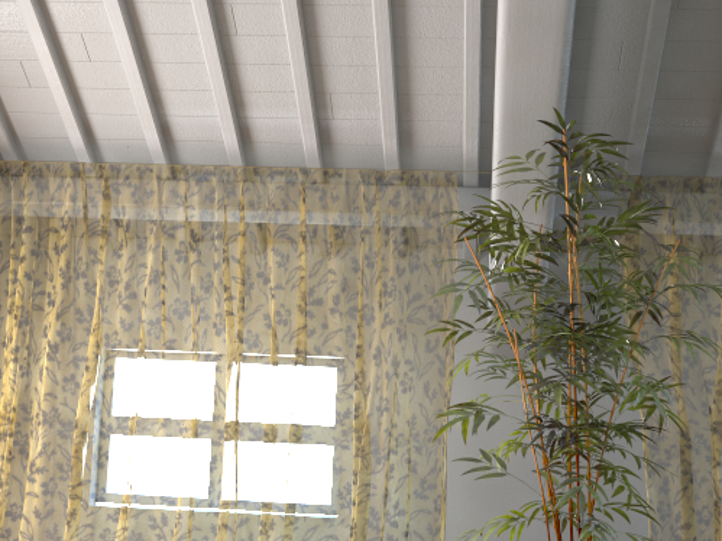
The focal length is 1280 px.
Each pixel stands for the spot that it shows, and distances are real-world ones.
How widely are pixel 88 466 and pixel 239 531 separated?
195 centimetres

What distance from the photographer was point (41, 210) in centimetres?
1578

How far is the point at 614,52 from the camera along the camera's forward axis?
6185 mm

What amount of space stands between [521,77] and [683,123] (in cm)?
140

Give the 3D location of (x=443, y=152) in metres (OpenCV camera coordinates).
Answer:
(0.44, -0.63, 6.91)

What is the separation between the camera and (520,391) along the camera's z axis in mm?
7480

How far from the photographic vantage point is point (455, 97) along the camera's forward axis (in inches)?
258

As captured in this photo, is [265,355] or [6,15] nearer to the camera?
[6,15]

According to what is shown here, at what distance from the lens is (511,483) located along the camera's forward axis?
741cm

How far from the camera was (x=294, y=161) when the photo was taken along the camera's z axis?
7074 mm

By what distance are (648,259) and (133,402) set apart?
1187cm

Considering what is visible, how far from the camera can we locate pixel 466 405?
214 inches

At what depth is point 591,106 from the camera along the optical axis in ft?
21.4

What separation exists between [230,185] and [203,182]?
392 millimetres

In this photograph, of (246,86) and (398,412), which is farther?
(398,412)

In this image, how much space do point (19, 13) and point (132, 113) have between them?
2.73 feet

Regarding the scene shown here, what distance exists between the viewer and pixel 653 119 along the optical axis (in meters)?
6.55

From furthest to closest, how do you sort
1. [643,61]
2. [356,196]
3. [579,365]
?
[356,196] → [643,61] → [579,365]

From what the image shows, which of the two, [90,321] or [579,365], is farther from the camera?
[90,321]

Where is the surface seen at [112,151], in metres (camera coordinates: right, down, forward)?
(-1.38, -0.66, 7.13)

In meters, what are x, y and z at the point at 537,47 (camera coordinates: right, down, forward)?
(0.74, -0.94, 5.39)

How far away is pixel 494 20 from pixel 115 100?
6.79ft

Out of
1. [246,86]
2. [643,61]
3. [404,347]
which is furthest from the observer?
[404,347]
